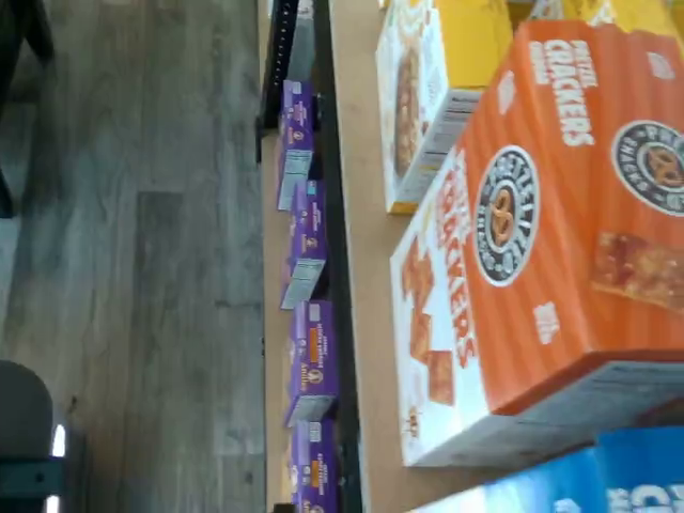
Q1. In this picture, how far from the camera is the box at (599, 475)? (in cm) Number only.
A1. 17.9

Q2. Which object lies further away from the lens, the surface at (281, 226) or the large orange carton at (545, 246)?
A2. surface at (281, 226)

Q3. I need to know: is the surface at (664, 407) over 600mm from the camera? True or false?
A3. false

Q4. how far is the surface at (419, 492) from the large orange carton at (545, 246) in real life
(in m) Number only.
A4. 0.205

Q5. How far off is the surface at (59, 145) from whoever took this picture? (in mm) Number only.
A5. 1234

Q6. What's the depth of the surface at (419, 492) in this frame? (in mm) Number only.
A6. 374

